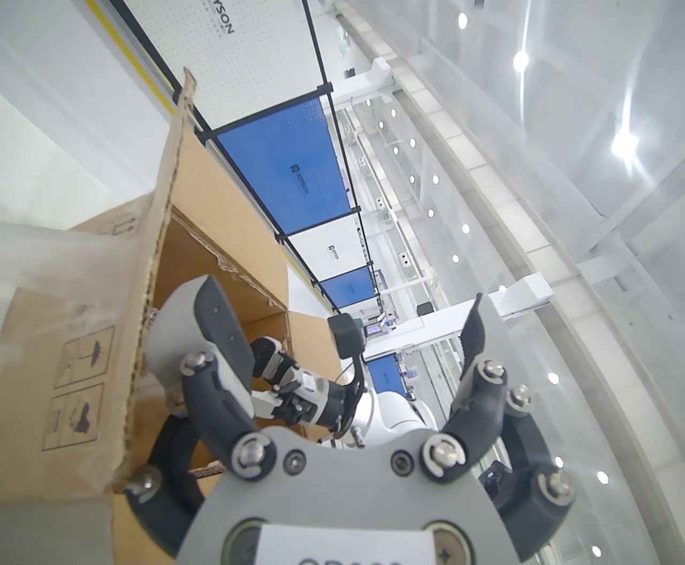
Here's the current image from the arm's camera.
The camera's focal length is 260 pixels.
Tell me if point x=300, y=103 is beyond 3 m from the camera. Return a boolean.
False
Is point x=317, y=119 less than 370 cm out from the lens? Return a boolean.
True
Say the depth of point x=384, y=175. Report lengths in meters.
Roughly 9.722 m
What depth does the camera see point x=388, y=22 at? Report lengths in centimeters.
Roughly 885.9 cm
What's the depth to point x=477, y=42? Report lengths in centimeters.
Roughly 639.4 cm
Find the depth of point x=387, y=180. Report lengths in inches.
Roughly 386.2 in
